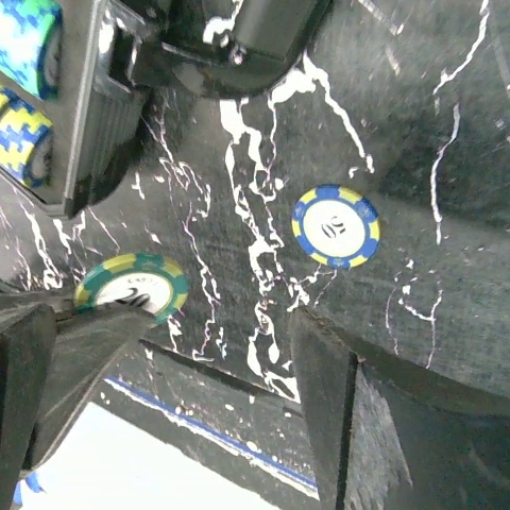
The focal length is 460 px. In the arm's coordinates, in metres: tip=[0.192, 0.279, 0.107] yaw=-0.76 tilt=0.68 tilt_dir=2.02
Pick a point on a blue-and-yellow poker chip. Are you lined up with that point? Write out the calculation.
Blue-and-yellow poker chip: at (335, 217)
Going straight down, the gripper lands at: (296, 200)
Error right in the image: about 0.019 m
Error up in the image: about -0.001 m
Image right, in the arm's axes = (cos(yaw), sin(yaw)) = (cos(-0.76), sin(-0.76)) = (0.725, -0.689)
Image up, in the arm's axes = (-sin(yaw), cos(yaw)) = (0.689, 0.725)
Move = error right * image right + error up * image up = 0.019 * (0.725, -0.689) + (-0.001) * (0.689, 0.725) = (0.013, -0.014) m
Goal = tip + move = (0.192, 0.279) + (0.013, -0.014) = (0.205, 0.265) m
Distance to move = sqrt(0.013^2 + (-0.014)^2) = 0.019 m
Lined up (within 0.02 m)? 0.019 < 0.02, so yes
